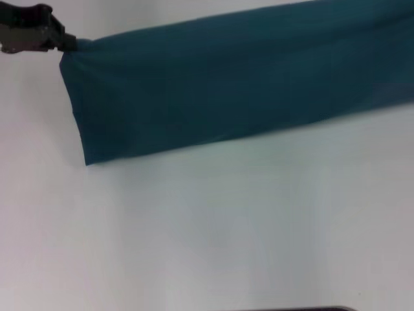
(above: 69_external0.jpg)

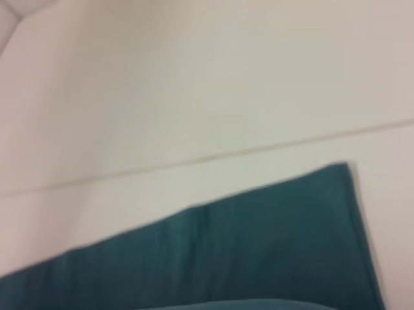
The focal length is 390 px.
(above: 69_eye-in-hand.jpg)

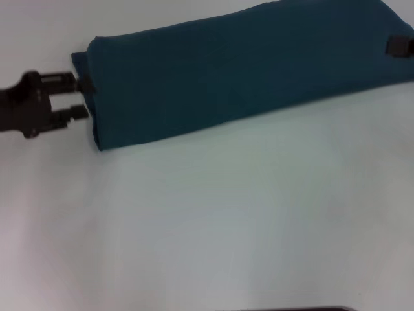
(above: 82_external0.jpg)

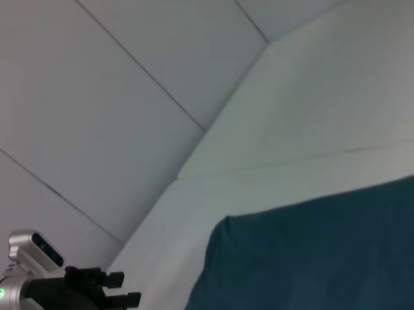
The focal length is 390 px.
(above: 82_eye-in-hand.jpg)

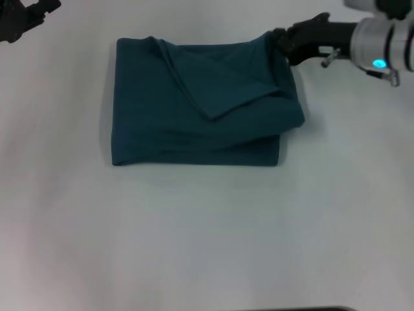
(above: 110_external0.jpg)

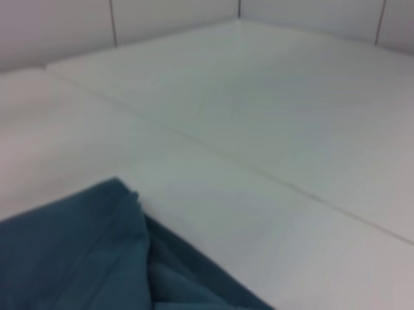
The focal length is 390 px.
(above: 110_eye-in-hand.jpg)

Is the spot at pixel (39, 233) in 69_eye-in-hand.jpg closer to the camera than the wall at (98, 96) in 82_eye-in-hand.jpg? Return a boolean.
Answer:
True
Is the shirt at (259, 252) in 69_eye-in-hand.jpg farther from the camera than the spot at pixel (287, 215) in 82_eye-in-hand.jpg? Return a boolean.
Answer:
False
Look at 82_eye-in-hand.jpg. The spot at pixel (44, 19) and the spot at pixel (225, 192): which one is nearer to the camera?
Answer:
The spot at pixel (225, 192)
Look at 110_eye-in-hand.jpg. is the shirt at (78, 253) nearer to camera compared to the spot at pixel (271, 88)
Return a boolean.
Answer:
True
